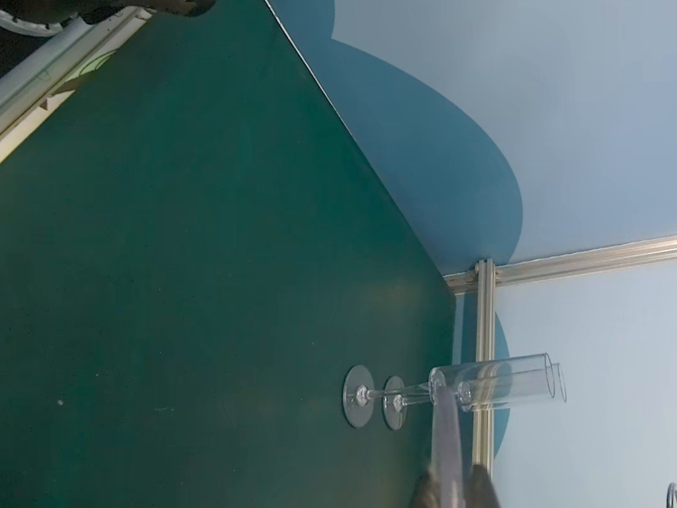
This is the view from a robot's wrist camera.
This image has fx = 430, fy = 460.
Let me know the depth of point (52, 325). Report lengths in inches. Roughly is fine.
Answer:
12 inches.
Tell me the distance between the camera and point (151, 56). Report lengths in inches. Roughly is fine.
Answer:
16 inches.
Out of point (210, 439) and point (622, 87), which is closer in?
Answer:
Point (210, 439).
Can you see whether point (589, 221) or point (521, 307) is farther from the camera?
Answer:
Point (521, 307).
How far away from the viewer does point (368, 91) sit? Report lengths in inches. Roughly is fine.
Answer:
26 inches.
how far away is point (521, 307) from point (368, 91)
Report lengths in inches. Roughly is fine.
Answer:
20 inches.
